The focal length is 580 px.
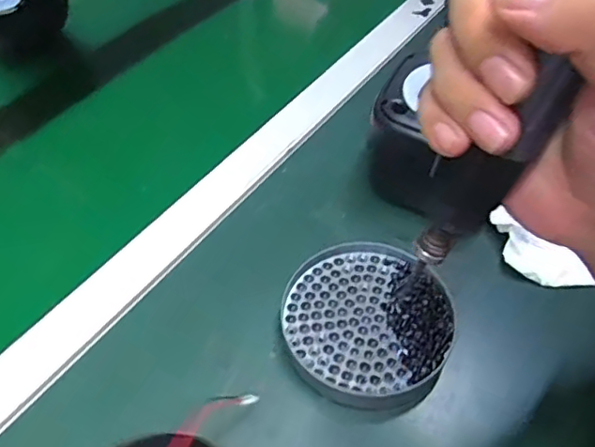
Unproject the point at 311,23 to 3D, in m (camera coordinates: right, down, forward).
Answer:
(0.024, -0.351, 1.016)

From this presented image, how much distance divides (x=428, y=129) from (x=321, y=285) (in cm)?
22.2

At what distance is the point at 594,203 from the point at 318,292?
23.3cm

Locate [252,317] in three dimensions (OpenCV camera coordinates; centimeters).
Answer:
(-3.2, 6.9, 41.9)

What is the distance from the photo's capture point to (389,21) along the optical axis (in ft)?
2.298

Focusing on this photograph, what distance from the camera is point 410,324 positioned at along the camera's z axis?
38.4 centimetres

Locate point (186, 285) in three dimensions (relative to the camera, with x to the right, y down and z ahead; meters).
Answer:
(-0.083, 0.047, 0.432)

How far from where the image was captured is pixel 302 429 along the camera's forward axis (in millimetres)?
375

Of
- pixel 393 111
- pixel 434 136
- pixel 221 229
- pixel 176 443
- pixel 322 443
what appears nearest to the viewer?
pixel 434 136

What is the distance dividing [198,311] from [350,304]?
0.111m

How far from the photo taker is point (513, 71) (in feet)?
0.573

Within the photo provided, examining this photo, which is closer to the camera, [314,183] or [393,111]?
[393,111]

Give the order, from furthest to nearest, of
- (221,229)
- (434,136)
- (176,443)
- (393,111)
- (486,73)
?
(221,229)
(393,111)
(176,443)
(434,136)
(486,73)

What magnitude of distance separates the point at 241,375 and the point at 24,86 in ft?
1.436

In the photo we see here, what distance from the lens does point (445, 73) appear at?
7.65 inches

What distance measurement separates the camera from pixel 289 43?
3.334 feet

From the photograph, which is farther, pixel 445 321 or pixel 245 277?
pixel 245 277

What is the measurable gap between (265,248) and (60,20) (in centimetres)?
35.0

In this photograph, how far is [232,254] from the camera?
0.446 metres

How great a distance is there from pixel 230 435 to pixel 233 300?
0.326ft

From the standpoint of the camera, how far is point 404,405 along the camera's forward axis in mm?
375

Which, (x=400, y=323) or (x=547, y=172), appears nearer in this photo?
(x=547, y=172)

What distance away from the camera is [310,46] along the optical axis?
40.62 inches
